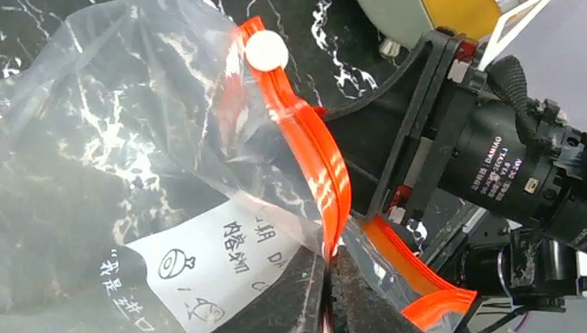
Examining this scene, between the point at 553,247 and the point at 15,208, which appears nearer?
the point at 15,208

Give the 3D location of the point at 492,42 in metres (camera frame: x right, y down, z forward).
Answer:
(0.092, -0.057, 0.227)

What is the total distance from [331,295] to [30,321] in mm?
293

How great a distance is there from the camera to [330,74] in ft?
1.756

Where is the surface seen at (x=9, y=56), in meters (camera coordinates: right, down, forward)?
(-0.202, -0.078, 0.377)

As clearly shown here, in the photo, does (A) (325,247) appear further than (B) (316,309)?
Yes

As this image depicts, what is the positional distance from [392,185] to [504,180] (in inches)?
2.12

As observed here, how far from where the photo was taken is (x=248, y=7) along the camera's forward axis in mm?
499

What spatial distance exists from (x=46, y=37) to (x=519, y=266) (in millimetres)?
467

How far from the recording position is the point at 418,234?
548mm

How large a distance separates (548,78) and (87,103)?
0.584 metres

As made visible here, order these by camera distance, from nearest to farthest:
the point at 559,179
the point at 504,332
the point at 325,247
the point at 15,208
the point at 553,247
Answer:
the point at 325,247, the point at 559,179, the point at 15,208, the point at 553,247, the point at 504,332

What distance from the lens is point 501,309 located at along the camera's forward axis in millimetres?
555

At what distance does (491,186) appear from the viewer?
0.784 feet

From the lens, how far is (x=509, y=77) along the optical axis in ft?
0.737

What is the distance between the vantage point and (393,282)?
499 mm

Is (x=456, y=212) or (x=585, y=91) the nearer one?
(x=456, y=212)

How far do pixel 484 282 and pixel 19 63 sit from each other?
48.3 centimetres

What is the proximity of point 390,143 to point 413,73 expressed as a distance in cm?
3.7

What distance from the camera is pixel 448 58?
21.6 cm

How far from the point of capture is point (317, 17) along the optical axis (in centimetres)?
54.4

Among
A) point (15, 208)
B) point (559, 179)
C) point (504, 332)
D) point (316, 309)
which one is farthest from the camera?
point (504, 332)

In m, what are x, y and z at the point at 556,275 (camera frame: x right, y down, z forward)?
(0.251, 0.104, 0.454)
